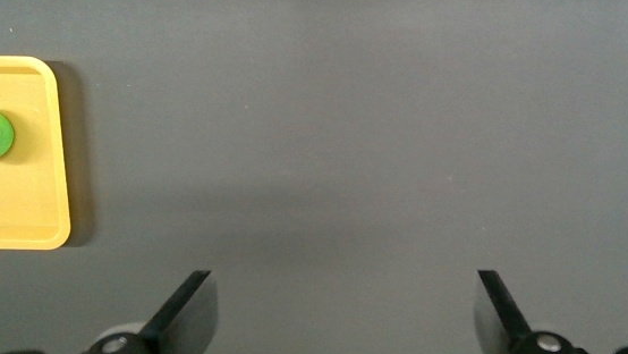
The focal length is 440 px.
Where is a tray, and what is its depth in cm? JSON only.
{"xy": [39, 197], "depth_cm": 61.7}
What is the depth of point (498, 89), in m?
0.575
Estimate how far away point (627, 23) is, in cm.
55.7
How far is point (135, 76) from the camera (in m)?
0.588
